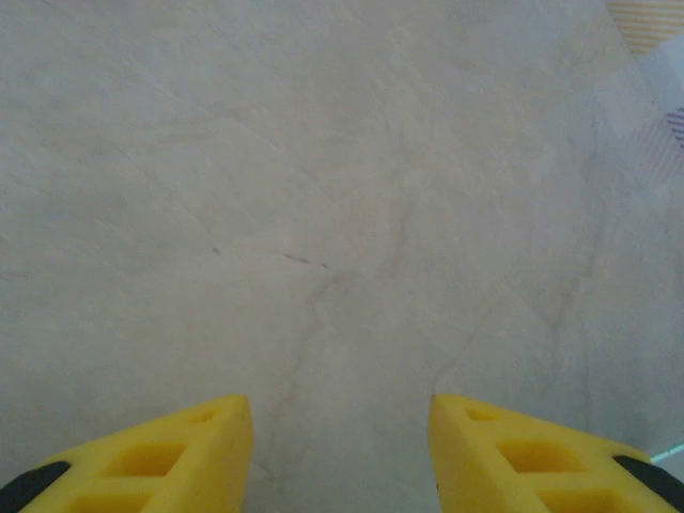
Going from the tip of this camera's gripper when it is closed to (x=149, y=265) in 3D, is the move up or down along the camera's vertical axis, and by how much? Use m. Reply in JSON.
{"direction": "up", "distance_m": 0.033}

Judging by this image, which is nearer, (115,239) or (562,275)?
(115,239)

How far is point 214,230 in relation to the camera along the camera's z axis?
133 millimetres

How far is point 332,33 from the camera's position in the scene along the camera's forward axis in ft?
0.65

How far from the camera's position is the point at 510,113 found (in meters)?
0.28

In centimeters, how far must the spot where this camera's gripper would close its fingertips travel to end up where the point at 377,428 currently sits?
5.8

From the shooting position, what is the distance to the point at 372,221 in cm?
17.3

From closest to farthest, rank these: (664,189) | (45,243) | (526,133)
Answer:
(45,243), (526,133), (664,189)

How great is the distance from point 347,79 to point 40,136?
12.7 cm

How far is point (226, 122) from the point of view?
0.485 feet

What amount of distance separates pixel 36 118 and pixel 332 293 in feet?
0.34

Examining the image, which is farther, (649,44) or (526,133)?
(649,44)

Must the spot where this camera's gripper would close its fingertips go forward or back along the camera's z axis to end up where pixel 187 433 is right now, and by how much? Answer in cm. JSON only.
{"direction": "back", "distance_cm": 2.1}

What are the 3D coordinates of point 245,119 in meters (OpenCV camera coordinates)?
(-0.033, -0.051, 0.153)

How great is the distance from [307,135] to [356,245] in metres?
0.05

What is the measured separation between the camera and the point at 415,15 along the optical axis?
0.25 meters

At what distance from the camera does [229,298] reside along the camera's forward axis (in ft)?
0.42

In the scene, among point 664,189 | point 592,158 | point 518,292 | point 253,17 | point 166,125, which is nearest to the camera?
point 166,125

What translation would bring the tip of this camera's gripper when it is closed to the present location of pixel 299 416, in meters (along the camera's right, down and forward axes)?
(-0.012, 0.014, 0.037)

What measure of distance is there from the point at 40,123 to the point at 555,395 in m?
0.24

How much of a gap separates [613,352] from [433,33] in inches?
8.81

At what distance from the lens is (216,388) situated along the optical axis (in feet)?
0.39

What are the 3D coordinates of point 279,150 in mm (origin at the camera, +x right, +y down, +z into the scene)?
(-21, -40, 157)

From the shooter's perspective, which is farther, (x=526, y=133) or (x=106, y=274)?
(x=526, y=133)

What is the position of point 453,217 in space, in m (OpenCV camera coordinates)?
(0.058, -0.020, 0.205)

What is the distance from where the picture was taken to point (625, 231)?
328 millimetres

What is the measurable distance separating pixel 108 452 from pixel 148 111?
0.10 metres
